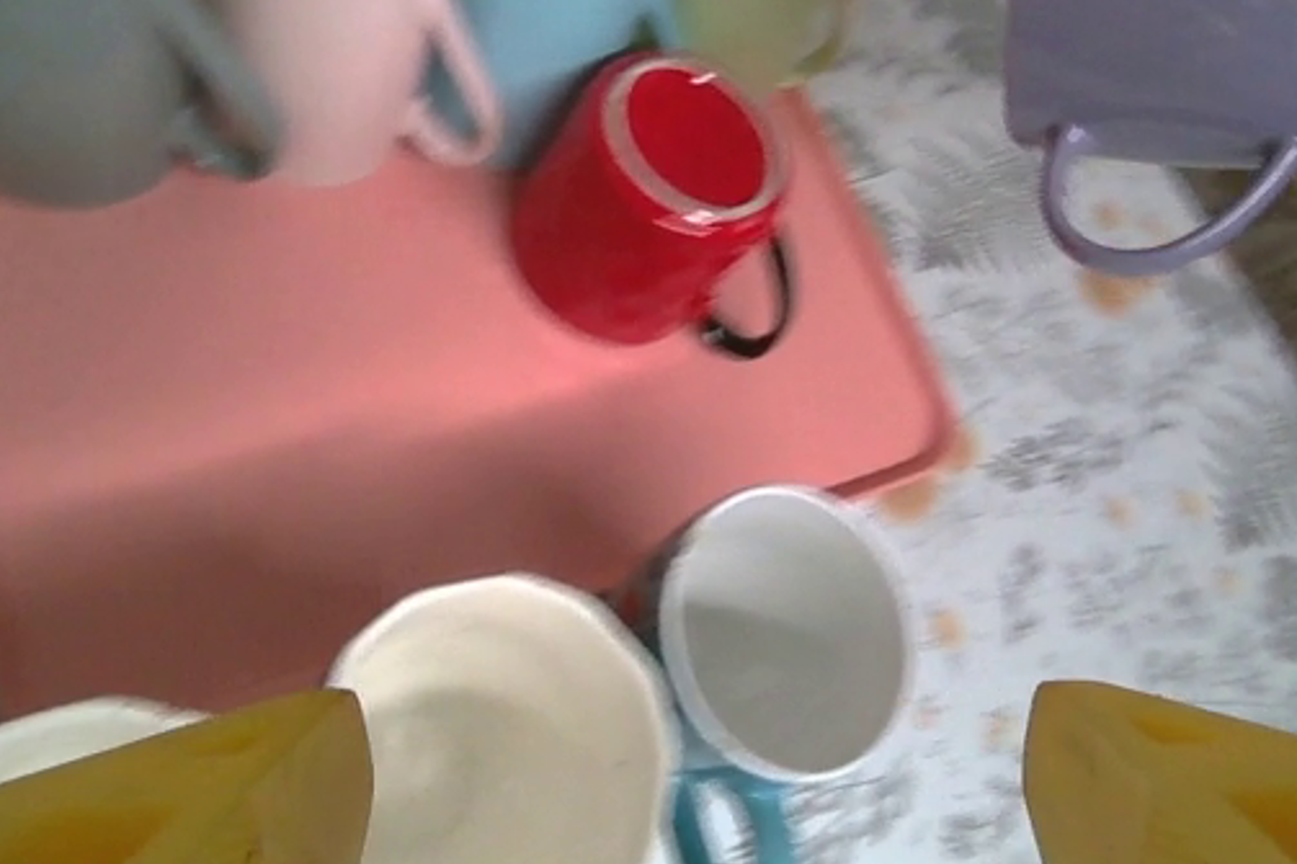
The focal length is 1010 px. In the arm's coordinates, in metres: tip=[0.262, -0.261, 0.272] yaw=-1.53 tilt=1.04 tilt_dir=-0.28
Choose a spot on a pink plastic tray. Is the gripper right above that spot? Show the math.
Pink plastic tray: pixel (243, 413)
Spot straight below the gripper: (294, 855)
Error right in the picture ≈ -0.039 m
Error up in the picture ≈ 0.133 m
Picture right, in the arm's axes = (cos(yaw), sin(yaw)) = (cos(-1.53), sin(-1.53)) = (0.041, -0.999)
Picture up, in the arm's axes = (-sin(yaw), cos(yaw)) = (0.999, 0.041)
Move = error right * picture right + error up * picture up = -0.039 * (0.041, -0.999) + 0.133 * (0.999, 0.041) = (0.131, 0.044) m
Target = tip + move = (0.262, -0.261) + (0.131, 0.044) = (0.393, -0.217) m
Length of the move = sqrt(0.131^2 + 0.044^2) = 0.138 m
Lined up (within 0.02 m)? 0.138 >= 0.02, so no
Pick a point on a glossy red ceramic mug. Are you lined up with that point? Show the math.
Glossy red ceramic mug: pixel (656, 186)
Spot straight below the gripper: (294, 855)
Error right in the picture ≈ 0.071 m
Error up in the picture ≈ 0.201 m
Picture right, in the arm's axes = (cos(yaw), sin(yaw)) = (cos(-1.53), sin(-1.53)) = (0.041, -0.999)
Picture up, in the arm's axes = (-sin(yaw), cos(yaw)) = (0.999, 0.041)
Move = error right * picture right + error up * picture up = 0.071 * (0.041, -0.999) + 0.201 * (0.999, 0.041) = (0.204, -0.063) m
Target = tip + move = (0.262, -0.261) + (0.204, -0.063) = (0.466, -0.324) m
Length of the move = sqrt(0.204^2 + (-0.063)^2) = 0.214 m
Lined up (within 0.02 m)? 0.214 >= 0.02, so no
